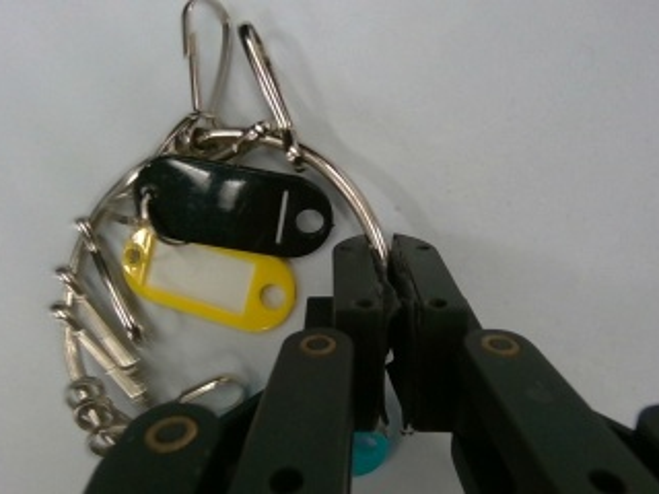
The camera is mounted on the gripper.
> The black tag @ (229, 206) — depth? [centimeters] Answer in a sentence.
The range from the camera to the black tag @ (229, 206) is 11.3 cm.
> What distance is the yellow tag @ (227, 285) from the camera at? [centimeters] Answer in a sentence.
The camera is separated from the yellow tag @ (227, 285) by 12.2 cm.
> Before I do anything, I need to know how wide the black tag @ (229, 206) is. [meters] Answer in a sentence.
Edge to edge, the black tag @ (229, 206) spans 0.021 m.
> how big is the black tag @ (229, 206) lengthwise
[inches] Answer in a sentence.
In the real world, the longest dimension of the black tag @ (229, 206) is about 2.0 in.
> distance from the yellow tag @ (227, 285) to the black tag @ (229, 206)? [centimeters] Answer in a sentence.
Going straight from the yellow tag @ (227, 285) to the black tag @ (229, 206) covers 2.3 cm.
